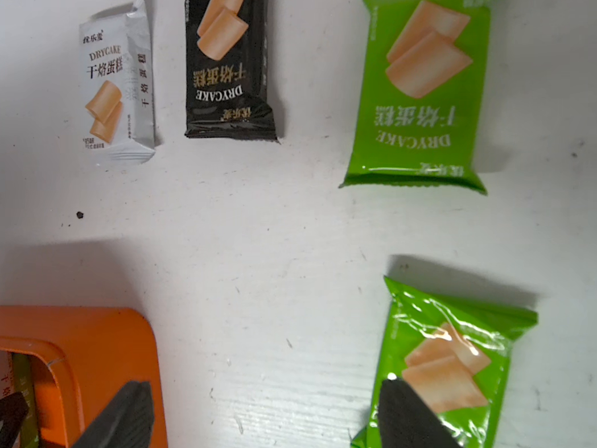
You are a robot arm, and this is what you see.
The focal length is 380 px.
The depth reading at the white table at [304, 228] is 19cm.
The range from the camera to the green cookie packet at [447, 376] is 16cm.
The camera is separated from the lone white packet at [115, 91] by 20cm.
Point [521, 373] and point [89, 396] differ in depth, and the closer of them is point [521, 373].
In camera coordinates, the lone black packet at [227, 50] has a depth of 17cm.
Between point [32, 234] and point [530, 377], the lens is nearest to point [530, 377].
